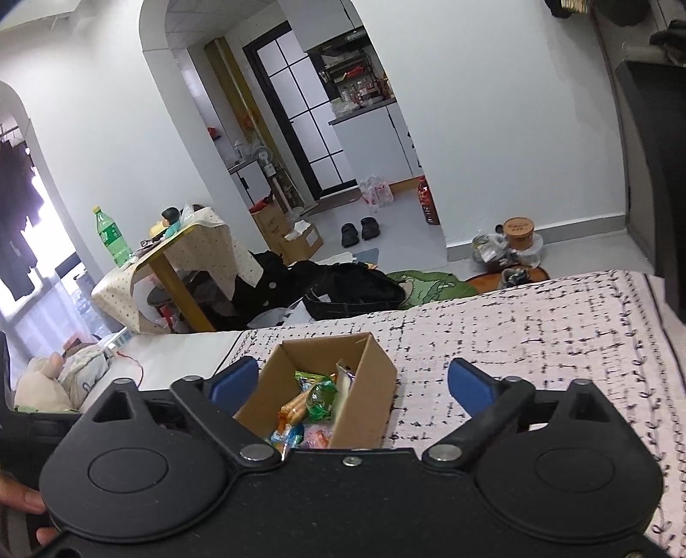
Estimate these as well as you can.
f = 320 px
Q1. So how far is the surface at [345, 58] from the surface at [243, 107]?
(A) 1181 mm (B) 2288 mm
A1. (A)

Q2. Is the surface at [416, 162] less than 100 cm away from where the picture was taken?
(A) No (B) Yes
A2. (A)

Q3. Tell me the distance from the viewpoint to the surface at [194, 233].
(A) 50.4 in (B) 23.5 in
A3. (A)

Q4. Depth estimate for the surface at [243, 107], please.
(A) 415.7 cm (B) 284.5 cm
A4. (B)

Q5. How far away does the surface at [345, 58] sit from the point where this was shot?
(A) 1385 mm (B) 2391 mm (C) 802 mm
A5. (B)

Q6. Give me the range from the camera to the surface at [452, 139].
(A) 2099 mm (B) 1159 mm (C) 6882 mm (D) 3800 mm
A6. (B)

